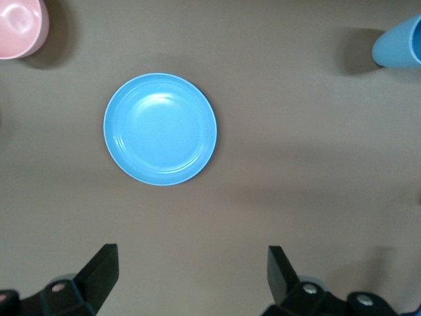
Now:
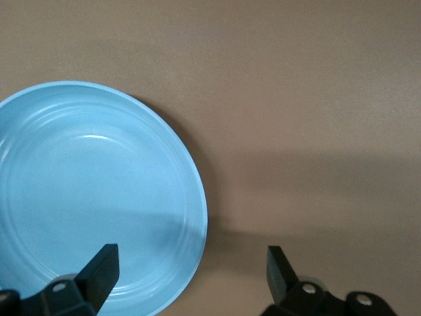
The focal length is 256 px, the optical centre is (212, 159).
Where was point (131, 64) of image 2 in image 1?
[182, 65]
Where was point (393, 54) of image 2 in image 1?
[293, 62]
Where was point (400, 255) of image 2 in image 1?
[298, 148]
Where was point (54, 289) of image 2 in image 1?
on the gripper
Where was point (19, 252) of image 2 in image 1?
[127, 155]
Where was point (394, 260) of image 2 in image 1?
[296, 150]
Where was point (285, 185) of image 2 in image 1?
[250, 119]
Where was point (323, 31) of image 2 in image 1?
[265, 52]
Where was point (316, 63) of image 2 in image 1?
[262, 65]
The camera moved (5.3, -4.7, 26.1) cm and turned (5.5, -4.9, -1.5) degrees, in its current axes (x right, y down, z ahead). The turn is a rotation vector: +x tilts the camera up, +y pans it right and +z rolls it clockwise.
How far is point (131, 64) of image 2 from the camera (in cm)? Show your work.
Same point in image 1: (182, 65)
Lens distortion: small
Corrected for the turn = (182, 65) rotated by (-5.5, 4.9, 1.5) degrees = (207, 92)
Disparity in x = 207 − 131 = 76 px
Pixels from centre = 207 − 212 = -5 px
Depth = (focal length × move right − pixels from centre × move ahead) / disparity = (256 × 5.3 − (-5) × 26.1) / 76 = (1356.8 − (-130.5)) / 76 = 1487.3 / 76 = 19.6 cm
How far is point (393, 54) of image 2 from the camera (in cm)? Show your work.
Same point in image 1: (293, 62)
Lens distortion: small
Corrected for the turn = (293, 62) rotated by (-5.5, 4.9, 1.5) degrees = (317, 89)
Disparity in x = 317 − 393 = -76 px
Pixels from centre = 317 − 212 = 105 px
Depth = (focal length × move right − pixels from centre × move ahead) / disparity = (256 × 5.3 − 105 × 26.1) / (-76) = (1356.8 − 2740.5) / (-76) = -1383.7 / (-76) = 18.2 cm
